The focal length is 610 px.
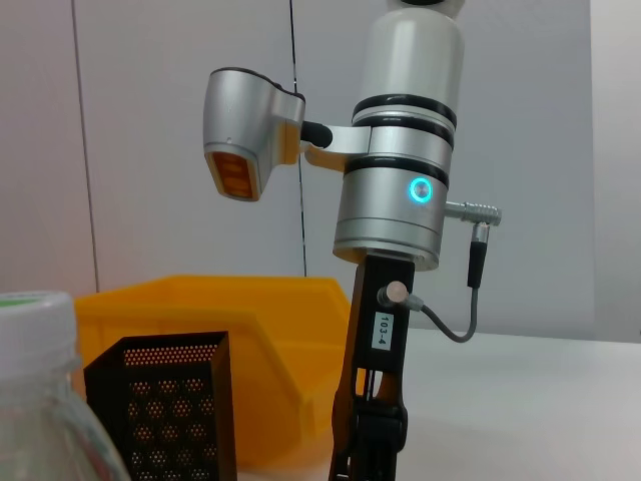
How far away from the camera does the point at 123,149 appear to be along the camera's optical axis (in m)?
0.606

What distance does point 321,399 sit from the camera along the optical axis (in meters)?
0.435

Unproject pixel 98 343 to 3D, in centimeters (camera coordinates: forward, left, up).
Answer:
(48.9, 17.1, -7.9)

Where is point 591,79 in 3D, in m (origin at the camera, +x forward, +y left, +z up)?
(0.753, -0.339, 0.200)

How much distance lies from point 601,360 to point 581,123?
292 mm

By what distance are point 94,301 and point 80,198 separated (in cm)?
10.4

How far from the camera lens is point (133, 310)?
46.3 centimetres

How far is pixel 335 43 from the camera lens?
0.866m

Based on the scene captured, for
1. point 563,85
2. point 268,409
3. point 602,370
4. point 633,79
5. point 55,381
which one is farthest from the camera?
point 633,79

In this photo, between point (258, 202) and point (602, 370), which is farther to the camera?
point (258, 202)

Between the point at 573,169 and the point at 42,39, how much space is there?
2.001 ft

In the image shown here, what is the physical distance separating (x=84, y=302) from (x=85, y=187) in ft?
0.397

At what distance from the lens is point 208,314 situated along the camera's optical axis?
434 millimetres

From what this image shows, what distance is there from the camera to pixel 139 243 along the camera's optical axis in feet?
2.041

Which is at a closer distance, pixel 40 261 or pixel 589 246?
pixel 40 261

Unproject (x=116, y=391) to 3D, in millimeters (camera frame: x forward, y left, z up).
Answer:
(340, 109, -82)

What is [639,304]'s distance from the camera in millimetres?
2111

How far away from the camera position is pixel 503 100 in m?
0.786

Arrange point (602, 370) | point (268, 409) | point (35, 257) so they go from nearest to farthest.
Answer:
1. point (268, 409)
2. point (35, 257)
3. point (602, 370)

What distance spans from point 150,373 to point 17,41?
0.323 m

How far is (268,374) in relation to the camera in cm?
42.4

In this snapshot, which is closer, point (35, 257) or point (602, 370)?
point (35, 257)

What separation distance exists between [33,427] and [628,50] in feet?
7.116
